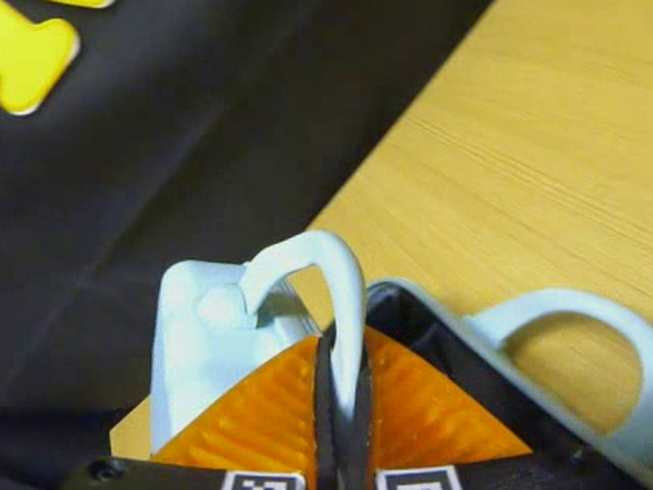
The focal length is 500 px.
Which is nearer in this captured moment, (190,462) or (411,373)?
(190,462)

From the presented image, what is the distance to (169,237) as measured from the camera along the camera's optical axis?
21.55 inches

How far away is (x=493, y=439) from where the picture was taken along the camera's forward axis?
92 millimetres

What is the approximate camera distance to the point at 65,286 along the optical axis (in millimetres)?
540

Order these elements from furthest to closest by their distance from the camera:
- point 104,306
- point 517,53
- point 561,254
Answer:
point 104,306, point 517,53, point 561,254

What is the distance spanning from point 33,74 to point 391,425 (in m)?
0.487

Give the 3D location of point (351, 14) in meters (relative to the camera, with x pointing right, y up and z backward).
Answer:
(0.026, 0.276, -0.472)

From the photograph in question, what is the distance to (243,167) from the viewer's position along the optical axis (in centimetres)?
53.0

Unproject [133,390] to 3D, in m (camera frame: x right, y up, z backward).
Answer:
(-0.272, -0.252, -0.655)

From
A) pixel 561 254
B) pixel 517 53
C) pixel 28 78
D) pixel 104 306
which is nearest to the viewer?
pixel 561 254

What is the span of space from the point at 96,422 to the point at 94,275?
0.317 meters

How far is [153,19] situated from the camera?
1.351 feet

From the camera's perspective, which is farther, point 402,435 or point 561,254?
point 561,254

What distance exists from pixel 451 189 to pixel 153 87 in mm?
319

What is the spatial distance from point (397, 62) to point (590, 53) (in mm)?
221

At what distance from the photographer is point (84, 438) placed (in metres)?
0.681

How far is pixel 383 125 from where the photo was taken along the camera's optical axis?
56.2cm

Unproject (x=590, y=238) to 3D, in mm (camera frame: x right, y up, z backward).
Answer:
(195, -4, -334)

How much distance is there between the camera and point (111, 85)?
43.6 centimetres

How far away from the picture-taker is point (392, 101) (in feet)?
1.801

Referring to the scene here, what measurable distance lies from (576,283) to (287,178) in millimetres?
343

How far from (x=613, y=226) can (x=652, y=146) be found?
3.19 inches

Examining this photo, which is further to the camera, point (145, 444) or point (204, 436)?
point (145, 444)
